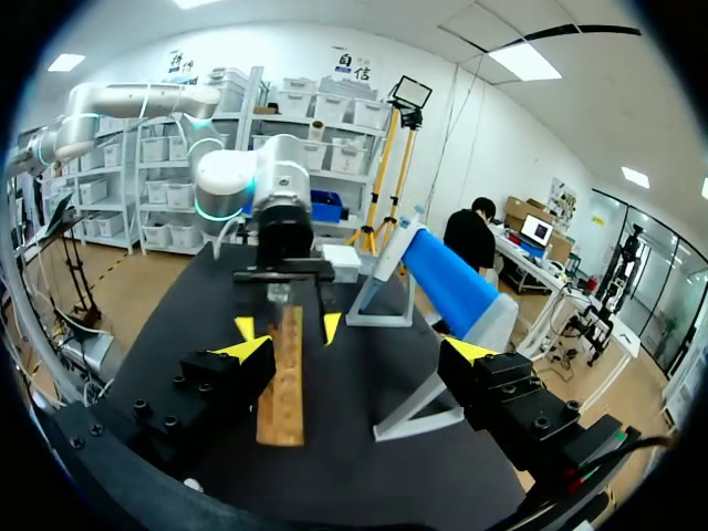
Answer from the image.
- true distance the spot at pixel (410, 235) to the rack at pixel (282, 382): 29.8 cm.
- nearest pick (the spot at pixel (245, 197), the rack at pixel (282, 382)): The rack at pixel (282, 382).
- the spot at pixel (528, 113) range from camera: 227.2 cm.
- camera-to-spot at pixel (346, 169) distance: 182.0 cm.
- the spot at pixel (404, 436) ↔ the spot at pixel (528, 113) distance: 399.5 cm.
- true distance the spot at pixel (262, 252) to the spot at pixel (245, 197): 15.8 cm.
